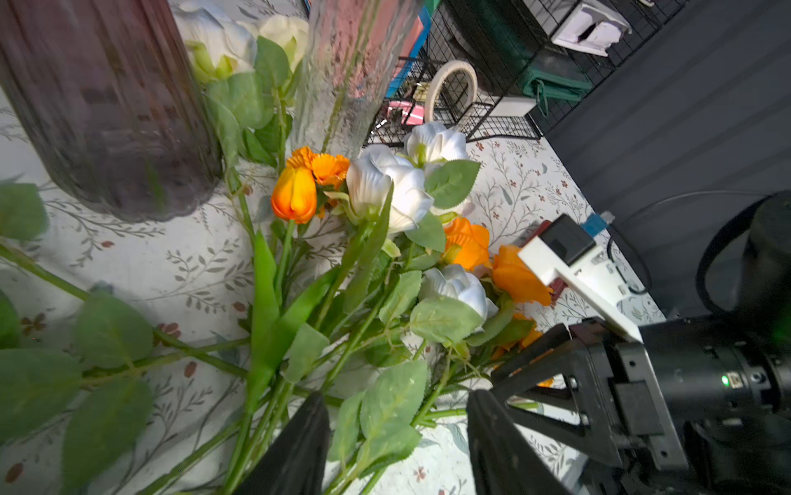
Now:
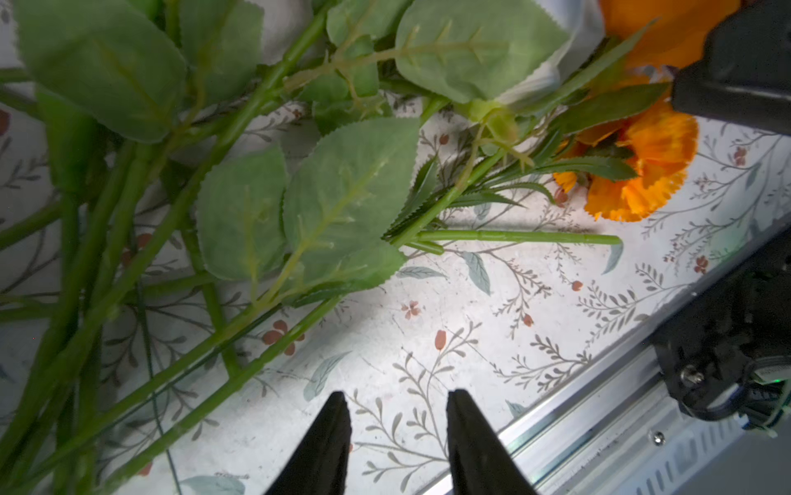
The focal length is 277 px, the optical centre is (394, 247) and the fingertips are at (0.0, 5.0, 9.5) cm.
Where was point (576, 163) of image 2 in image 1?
[501, 359]
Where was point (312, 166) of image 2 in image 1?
[376, 386]
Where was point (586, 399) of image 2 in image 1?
out of view
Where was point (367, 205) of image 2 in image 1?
[403, 406]
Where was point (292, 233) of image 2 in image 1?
[365, 427]
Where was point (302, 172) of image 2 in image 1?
[371, 390]
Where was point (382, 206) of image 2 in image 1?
[410, 406]
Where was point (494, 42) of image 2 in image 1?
[454, 319]
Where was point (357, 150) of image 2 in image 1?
[399, 377]
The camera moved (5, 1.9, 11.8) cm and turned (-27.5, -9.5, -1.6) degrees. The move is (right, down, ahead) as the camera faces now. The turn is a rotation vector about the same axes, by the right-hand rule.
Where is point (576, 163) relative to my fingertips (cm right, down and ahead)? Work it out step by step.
Match in image 1: (501, 359)
Lens distortion: small, but non-square pixels can throw off triangulation
Depth ≈ 15.5 cm
Right of the camera ≈ 10.2 cm
Down from the camera ≈ -4.4 cm
Offset = (right, down, depth) − fingertips = (10.2, -4.4, 15.5) − (0.0, 5.0, 9.5) = (10.2, -9.4, 6.0) cm
Between the fingers? no
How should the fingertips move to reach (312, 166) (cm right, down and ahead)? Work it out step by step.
Match in image 1: (376, 386)
Lens distortion: small
Corrected for the turn = (376, 386) rotated by (27.5, 9.5, 1.6) degrees = (421, 243)
Disparity in x = 421 − 312 = 109 px
Pixels from centre = 421 − 394 = 27 px
Depth = (focal length × move right − pixels from centre × move ahead) / disparity = (277 × 5 − 27 × 11.8) / 109 = (1385 − 318.6) / 109 = 1066.4 / 109 = 9.8 cm
Right of the camera = (x − centre x) × depth / focal length = (312 − 394) × 9.8 / 277 = -2.9 cm
Down from the camera = (y − centre y) × depth / focal length = (166 − 247) × 9.8 / 277 = -2.9 cm
Offset = (right, down, depth) − fingertips = (-2.9, -2.9, 9.8) − (0.0, 5.0, 9.5) = (-2.9, -7.9, 0.3) cm
Between the fingers? no
